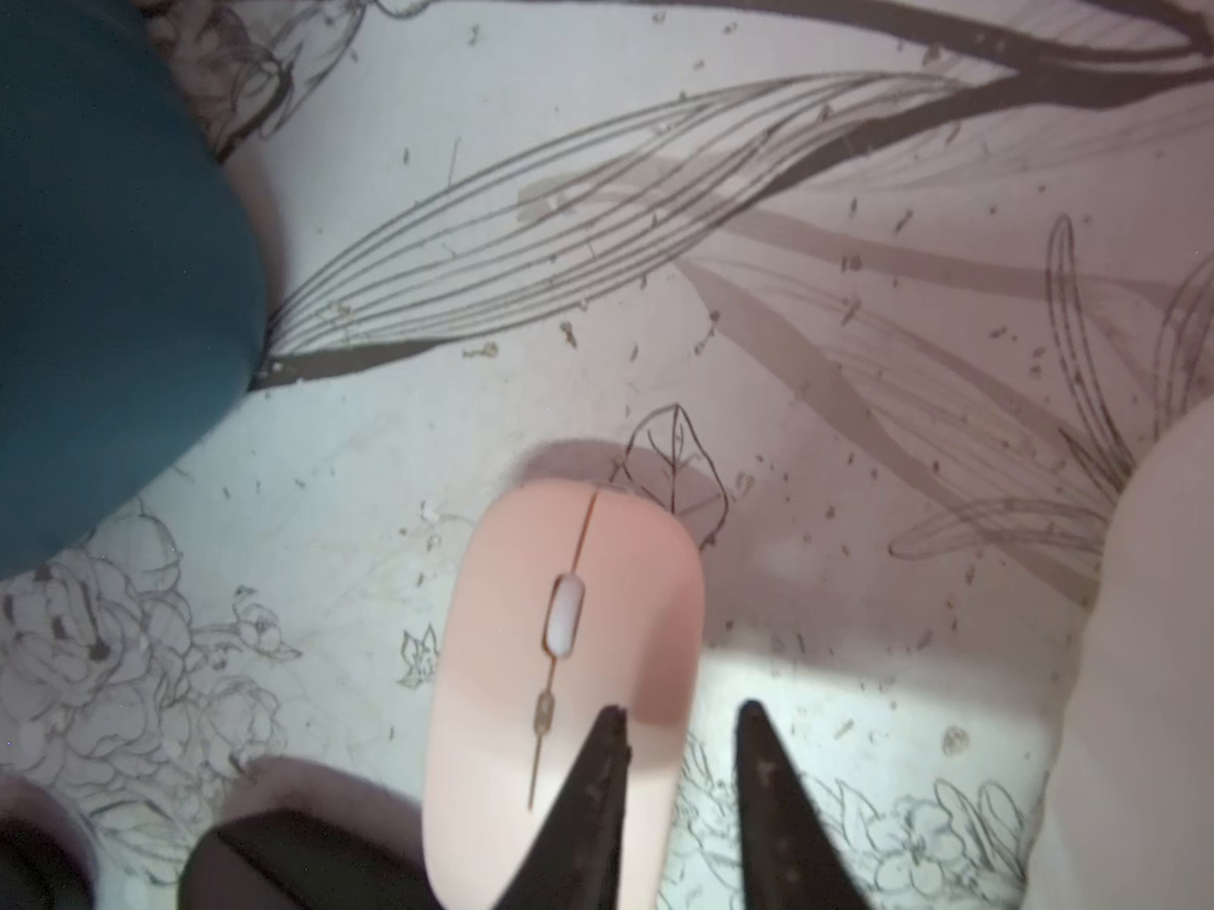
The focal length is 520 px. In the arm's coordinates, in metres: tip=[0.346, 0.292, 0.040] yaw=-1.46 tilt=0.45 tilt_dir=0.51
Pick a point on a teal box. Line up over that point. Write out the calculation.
Teal box: at (77, 269)
Where the gripper would land: (694, 703)
Error right in the picture ≈ -0.114 m
Error up in the picture ≈ 0.080 m
Picture right, in the arm's axes = (cos(yaw), sin(yaw)) = (cos(-1.46), sin(-1.46)) = (0.111, -0.994)
Picture up, in the arm's axes = (-sin(yaw), cos(yaw)) = (0.994, 0.111)
Move = error right × picture right + error up × picture up = -0.114 × (0.111, -0.994) + 0.080 × (0.994, 0.111) = (0.067, 0.122) m
New position = tip + move = (0.346, 0.292) + (0.067, 0.122) = (0.413, 0.414) m
Distance to move = √(0.067² + 0.122²) = 0.139 m
Lined up before moving (within 0.02 m)? 0.139 ≥ 0.02, so no
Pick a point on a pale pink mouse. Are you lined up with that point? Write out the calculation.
Pale pink mouse: at (563, 674)
Where the gripper would land: (694, 703)
Error right in the picture ≈ -0.026 m
Error up in the picture ≈ 0.007 m
Picture right, in the arm's axes = (cos(yaw), sin(yaw)) = (cos(-1.46), sin(-1.46)) = (0.111, -0.994)
Picture up, in the arm's axes = (-sin(yaw), cos(yaw)) = (0.994, 0.111)
Move = error right × picture right + error up × picture up = -0.026 × (0.111, -0.994) + 0.007 × (0.994, 0.111) = (0.004, 0.027) m
New position = tip + move = (0.346, 0.292) + (0.004, 0.027) = (0.350, 0.319) m
Distance to move = √(0.004² + 0.027²) = 0.027 m
Lined up (within 0.02 m)? 0.027 ≥ 0.02, so no
